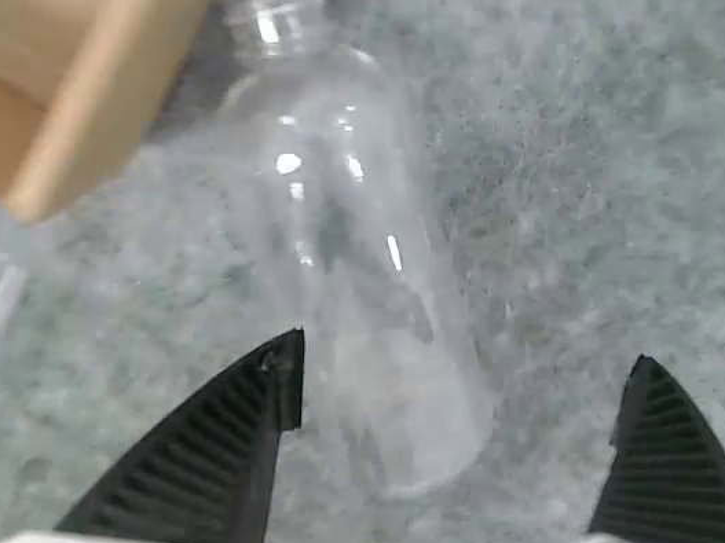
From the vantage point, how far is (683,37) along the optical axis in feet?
0.514

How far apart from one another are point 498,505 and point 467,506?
10mm

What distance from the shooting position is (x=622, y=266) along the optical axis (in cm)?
17.6

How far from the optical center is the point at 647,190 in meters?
0.169

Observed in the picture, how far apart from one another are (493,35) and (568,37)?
19mm

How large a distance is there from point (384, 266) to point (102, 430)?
0.096 m

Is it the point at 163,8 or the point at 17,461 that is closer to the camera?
the point at 163,8

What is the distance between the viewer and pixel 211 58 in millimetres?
151

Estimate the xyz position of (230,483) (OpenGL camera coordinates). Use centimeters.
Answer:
(-2.0, -3.1, -9.4)

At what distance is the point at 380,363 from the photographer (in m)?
0.183

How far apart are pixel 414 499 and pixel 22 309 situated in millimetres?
130

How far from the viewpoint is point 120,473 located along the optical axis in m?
0.089

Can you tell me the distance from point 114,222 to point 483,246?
0.325ft

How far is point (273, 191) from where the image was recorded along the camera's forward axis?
16.3cm

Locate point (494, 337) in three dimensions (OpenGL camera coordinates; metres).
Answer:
(0.039, -0.019, -0.182)

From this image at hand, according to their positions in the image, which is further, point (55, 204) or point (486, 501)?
point (486, 501)

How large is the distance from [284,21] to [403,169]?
0.047 meters

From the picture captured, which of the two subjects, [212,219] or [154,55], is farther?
[212,219]

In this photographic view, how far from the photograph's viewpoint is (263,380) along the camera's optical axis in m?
0.117

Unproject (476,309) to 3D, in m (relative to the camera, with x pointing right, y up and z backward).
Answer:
(0.033, -0.011, -0.178)

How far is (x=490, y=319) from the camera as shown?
180 millimetres
